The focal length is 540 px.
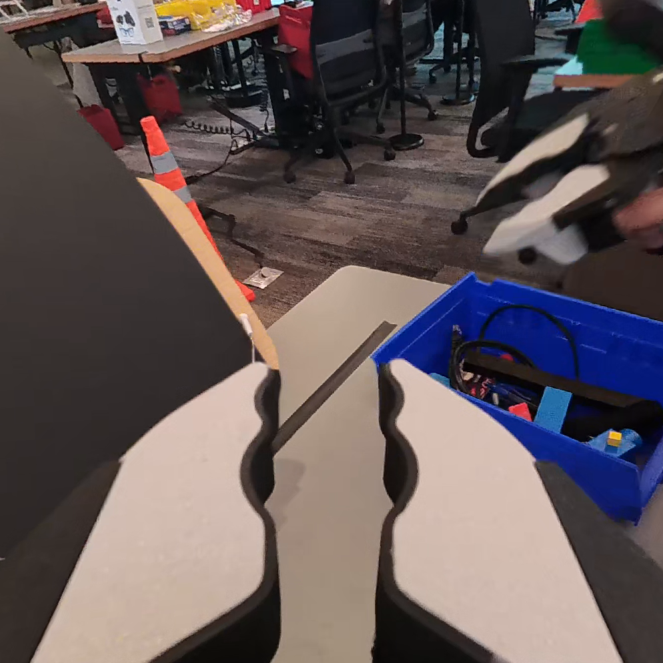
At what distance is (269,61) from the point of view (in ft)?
11.10

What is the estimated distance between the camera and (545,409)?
0.58 m

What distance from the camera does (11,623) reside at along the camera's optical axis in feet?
0.20

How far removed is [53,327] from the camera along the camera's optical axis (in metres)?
0.42

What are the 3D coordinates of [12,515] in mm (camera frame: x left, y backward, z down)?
(227, -368, 134)

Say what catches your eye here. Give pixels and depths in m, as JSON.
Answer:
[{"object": "blue bin", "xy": [596, 468], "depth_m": 0.449}]

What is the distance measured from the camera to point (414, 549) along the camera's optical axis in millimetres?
73

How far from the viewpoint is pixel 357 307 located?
0.87m

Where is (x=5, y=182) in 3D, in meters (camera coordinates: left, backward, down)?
(0.255, -0.445, -0.110)

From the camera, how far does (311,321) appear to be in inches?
33.44

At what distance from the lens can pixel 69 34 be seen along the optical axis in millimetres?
4037
